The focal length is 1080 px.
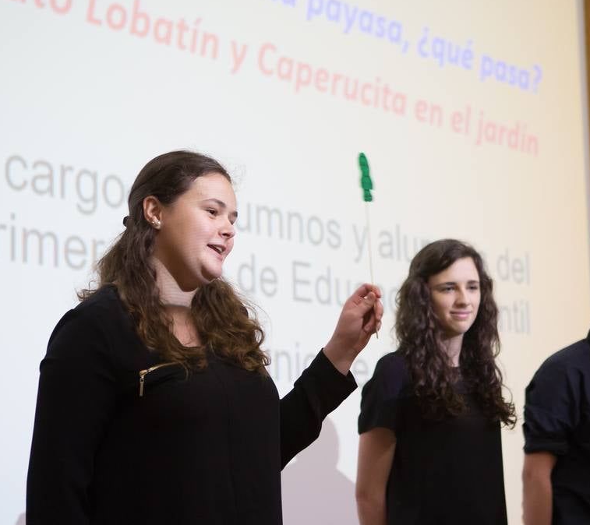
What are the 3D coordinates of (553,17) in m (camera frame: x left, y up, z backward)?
(-1.12, 1.06, -4.69)

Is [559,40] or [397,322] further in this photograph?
[559,40]

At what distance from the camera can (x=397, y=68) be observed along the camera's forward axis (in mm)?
3913

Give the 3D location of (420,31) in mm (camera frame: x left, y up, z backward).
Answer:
(-470, 865, -4054)

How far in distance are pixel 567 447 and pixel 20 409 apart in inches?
52.6

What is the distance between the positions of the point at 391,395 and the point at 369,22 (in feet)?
5.85

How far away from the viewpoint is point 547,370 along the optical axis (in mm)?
2747

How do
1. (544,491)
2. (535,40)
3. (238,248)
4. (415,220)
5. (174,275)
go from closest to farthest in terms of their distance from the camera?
(174,275) < (544,491) < (238,248) < (415,220) < (535,40)

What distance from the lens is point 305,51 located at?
3.59 meters

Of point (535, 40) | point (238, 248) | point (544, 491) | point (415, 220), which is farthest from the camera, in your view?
point (535, 40)

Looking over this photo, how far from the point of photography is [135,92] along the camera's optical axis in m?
3.04

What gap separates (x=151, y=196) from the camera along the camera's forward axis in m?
1.77

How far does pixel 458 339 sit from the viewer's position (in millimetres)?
2640

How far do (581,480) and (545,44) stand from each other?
2499 mm

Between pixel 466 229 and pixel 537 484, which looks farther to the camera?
pixel 466 229

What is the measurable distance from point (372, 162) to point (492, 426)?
146 cm

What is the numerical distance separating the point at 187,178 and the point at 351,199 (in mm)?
1902

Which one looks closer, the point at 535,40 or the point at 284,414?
the point at 284,414

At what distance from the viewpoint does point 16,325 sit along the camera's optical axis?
2.64 meters

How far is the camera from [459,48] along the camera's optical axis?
4213 mm

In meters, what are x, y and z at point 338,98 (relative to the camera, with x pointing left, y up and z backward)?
(-0.15, 0.56, -3.68)

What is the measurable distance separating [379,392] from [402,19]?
1909mm

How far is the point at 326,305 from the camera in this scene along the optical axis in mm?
3451
